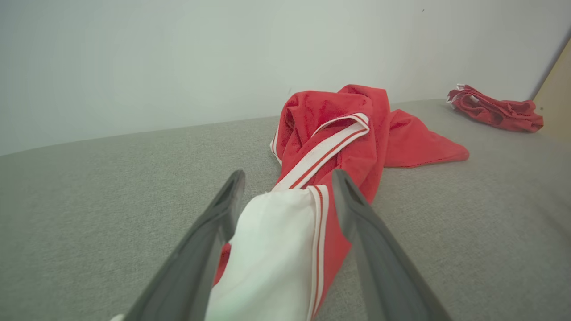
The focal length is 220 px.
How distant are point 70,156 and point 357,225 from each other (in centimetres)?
38.9

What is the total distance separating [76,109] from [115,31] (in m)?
0.18

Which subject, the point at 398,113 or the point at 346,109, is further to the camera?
the point at 398,113

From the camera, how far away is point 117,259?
6.60 inches

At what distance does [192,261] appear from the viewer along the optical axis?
64 millimetres

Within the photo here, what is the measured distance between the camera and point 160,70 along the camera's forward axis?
0.46m

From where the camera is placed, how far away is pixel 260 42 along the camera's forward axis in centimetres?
49.9

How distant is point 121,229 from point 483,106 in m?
0.62

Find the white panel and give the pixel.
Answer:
[276,240]

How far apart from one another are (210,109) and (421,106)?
1.657ft

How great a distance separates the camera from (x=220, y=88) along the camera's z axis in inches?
20.65

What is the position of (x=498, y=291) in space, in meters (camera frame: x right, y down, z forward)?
(0.178, 0.102, 0.167)

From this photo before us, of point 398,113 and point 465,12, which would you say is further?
point 465,12

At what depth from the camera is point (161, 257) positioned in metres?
0.17

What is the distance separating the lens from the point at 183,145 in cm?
31.2

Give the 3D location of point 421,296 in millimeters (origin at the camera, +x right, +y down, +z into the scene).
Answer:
(35, 32, 53)

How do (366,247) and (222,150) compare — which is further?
(222,150)

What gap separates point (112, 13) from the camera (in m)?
0.38
